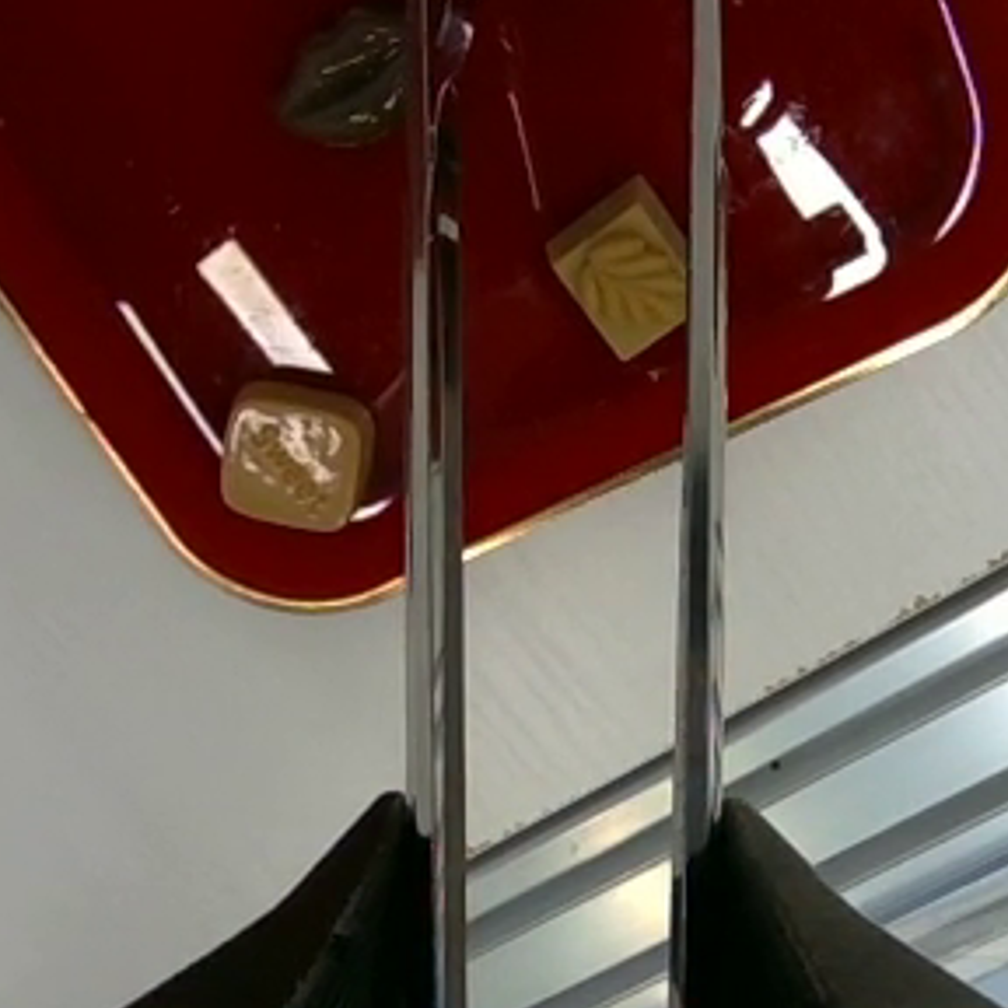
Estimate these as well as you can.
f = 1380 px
The tan cube is how far from the camera?
A. 0.536 m
B. 1.163 m
C. 0.247 m
C
Any idea how far the tan cube at column 302, row 453 is from the gold square at column 621, row 264?
A. 0.067 m
B. 0.039 m
A
How much jaw opening does the gold square require (metres)?
0.020 m
